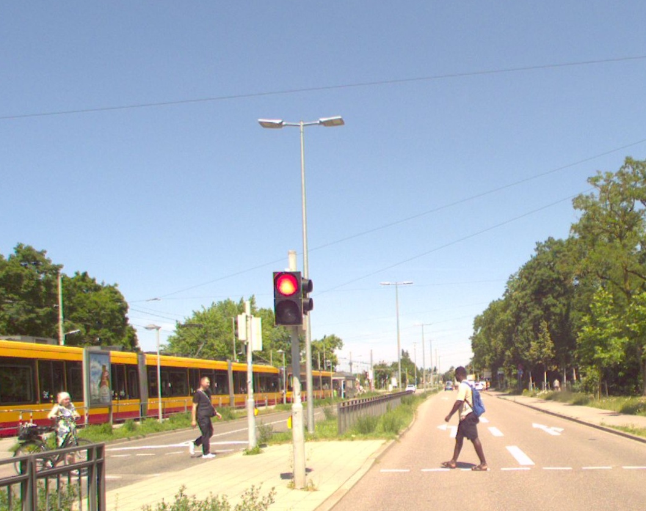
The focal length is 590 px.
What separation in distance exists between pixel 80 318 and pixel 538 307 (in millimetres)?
48932

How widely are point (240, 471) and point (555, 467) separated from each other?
535 centimetres

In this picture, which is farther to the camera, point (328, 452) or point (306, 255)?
point (306, 255)

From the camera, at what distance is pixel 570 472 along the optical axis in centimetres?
865

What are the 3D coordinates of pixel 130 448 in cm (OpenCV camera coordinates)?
(-546, 560, 1801)

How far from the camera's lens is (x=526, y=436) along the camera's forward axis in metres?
14.8

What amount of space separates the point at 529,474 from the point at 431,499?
2563mm

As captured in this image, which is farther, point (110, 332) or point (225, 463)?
point (110, 332)

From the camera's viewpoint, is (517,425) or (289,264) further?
(517,425)

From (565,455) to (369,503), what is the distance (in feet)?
18.5

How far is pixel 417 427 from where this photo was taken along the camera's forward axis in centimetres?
1925

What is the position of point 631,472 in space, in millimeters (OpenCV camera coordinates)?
(4900, 3310, 8272)

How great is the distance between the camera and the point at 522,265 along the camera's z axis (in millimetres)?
62994

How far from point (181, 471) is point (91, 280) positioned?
76.8 m

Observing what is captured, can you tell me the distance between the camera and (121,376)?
1101 inches

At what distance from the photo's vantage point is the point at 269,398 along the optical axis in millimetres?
47315

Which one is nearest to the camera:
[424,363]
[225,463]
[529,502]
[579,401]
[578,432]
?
[529,502]

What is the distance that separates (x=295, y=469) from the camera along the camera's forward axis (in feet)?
32.2

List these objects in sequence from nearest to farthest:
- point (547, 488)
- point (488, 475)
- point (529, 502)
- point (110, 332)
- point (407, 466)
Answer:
point (529, 502) → point (547, 488) → point (488, 475) → point (407, 466) → point (110, 332)

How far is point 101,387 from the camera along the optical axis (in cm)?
2178

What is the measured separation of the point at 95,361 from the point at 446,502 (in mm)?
17362

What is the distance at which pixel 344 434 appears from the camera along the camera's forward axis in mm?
15357

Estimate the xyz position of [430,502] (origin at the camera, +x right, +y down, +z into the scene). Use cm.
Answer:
(133, 301, 693)
